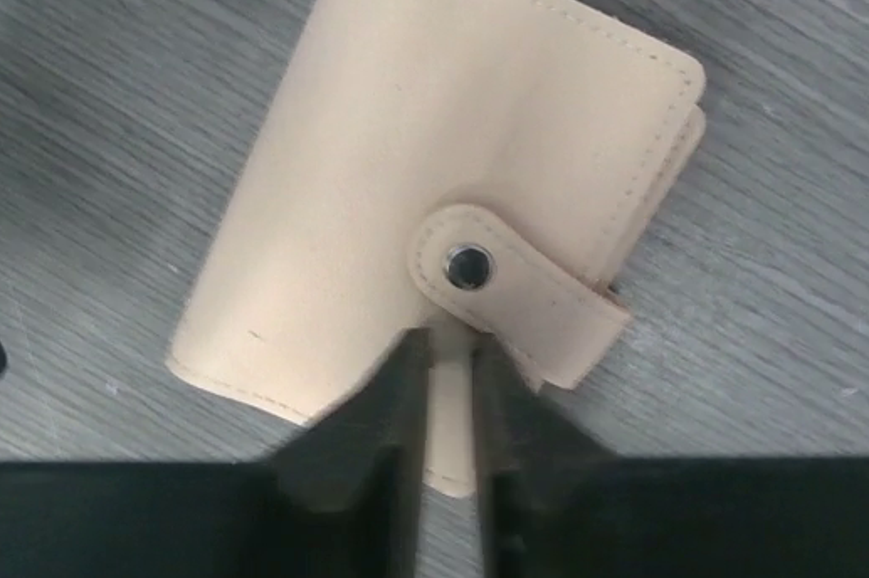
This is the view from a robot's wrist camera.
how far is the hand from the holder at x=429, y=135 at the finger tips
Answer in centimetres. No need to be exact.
I estimate 4 centimeters.
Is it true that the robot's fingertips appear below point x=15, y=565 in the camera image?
No.
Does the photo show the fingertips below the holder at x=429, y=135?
Yes.
